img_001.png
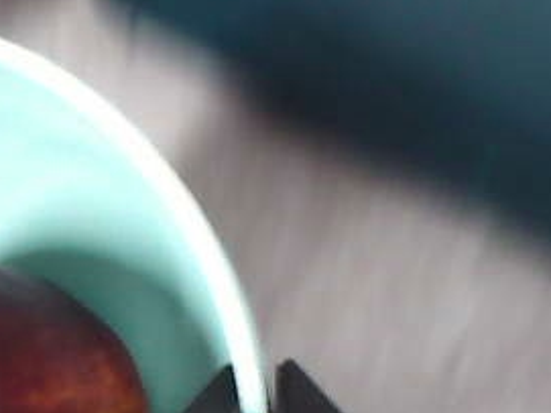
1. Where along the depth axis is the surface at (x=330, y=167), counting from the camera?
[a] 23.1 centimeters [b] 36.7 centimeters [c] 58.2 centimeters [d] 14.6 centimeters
[a]
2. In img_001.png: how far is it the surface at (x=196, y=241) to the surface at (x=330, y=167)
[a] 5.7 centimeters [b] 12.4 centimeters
[b]
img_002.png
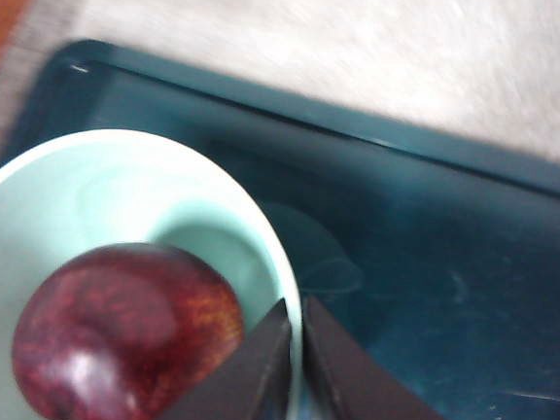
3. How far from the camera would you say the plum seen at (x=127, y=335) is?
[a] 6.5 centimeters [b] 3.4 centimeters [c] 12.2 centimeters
[c]
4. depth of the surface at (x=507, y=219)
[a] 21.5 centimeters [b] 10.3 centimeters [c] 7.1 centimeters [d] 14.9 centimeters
[d]
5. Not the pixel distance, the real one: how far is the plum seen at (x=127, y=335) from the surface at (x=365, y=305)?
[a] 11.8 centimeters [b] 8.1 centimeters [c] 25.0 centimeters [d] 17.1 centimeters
[b]
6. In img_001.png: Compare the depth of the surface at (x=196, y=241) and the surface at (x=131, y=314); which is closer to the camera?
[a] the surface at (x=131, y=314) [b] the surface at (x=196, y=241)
[b]
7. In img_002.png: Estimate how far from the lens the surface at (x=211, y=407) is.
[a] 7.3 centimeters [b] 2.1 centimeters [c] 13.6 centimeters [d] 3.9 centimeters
[a]
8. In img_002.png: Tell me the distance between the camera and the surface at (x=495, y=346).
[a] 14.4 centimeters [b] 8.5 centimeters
[a]
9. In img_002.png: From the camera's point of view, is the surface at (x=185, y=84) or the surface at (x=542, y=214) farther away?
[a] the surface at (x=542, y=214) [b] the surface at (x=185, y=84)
[b]
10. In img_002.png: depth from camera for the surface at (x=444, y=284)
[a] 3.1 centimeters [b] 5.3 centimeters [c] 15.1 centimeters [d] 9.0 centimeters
[c]
